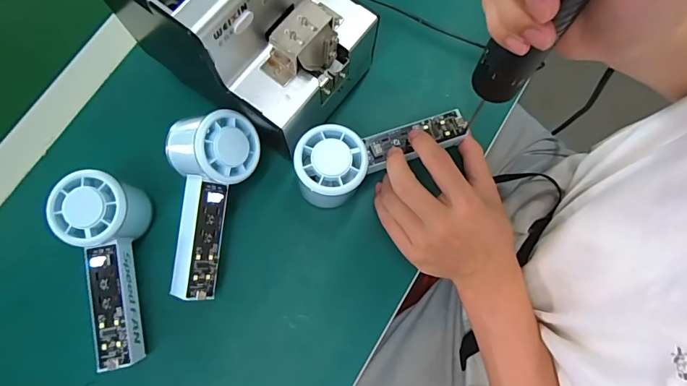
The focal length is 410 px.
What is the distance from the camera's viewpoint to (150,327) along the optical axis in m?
0.347

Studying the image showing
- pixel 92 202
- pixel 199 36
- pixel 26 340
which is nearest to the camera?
pixel 199 36

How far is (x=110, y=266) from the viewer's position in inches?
12.66

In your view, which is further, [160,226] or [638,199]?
[160,226]

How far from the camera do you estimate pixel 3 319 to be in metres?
0.350

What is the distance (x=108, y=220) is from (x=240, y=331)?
13.9 cm

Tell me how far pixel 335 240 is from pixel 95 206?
192mm

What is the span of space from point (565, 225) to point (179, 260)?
1.022 ft

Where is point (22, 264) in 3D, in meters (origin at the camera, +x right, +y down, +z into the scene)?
(-0.281, 0.063, 0.360)

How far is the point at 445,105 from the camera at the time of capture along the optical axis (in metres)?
0.397

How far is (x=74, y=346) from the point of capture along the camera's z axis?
1.137 ft

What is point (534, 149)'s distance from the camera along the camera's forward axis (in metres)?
0.580

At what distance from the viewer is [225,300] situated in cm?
35.4

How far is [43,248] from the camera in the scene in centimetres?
36.6

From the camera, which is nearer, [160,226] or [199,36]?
[199,36]

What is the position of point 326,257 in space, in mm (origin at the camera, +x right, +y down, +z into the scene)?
(-15, 57, 365)

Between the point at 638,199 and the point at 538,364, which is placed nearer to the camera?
the point at 638,199

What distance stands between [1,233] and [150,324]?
16.1 centimetres

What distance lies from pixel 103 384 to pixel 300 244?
196mm

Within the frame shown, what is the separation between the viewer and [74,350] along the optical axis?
0.345m

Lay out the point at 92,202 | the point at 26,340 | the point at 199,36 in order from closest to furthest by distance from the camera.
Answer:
1. the point at 199,36
2. the point at 92,202
3. the point at 26,340

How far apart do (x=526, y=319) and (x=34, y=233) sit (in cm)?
43.5

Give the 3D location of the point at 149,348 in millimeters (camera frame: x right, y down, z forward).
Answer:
(-162, 130, 344)
